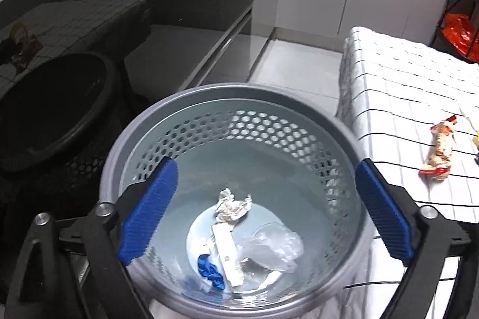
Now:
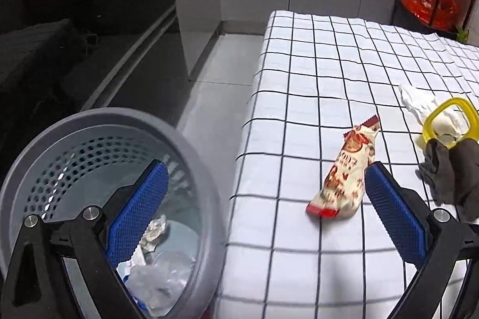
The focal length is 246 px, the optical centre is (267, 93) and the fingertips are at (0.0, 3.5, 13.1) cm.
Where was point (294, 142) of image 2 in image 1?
[401, 128]
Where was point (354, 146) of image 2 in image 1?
[445, 132]
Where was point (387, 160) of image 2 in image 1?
[457, 148]
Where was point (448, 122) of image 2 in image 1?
out of view
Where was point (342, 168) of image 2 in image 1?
[442, 144]
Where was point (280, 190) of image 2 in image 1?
[400, 159]
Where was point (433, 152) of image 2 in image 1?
out of view
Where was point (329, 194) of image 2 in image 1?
[437, 160]
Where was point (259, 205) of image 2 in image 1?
[389, 169]
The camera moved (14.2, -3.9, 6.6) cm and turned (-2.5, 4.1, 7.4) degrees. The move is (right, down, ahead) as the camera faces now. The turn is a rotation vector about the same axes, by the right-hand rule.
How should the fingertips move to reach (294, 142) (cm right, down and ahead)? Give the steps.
Match in image 1: (401, 128)
Lens distortion: too large to triangulate
Estimated depth ≈ 25.6 cm
Right of the camera = (x - centre x) * depth / focal length = (294 - 267) * 25.6 / 246 = 2.8 cm
Down from the camera = (y - centre y) * depth / focal length = (142 - 93) * 25.6 / 246 = 5.1 cm
Offset = (right, down, depth) - fingertips = (2.8, 5.1, 25.6) - (0.0, 3.5, 13.1) = (2.8, 1.6, 12.5) cm
Is that point where the fingertips would close? no
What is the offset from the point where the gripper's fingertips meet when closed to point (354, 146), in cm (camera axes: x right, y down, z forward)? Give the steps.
Match in image 1: (445, 132)
Lens distortion: too large to triangulate
Estimated depth ≈ 21.1 cm
Right of the camera ≈ 7.9 cm
Down from the camera ≈ 4.8 cm
Offset = (right, down, depth) - fingertips = (7.9, 4.8, 21.1) - (0.0, 3.5, 13.1) = (7.9, 1.3, 8.0) cm
Is that point where the fingertips would close? no
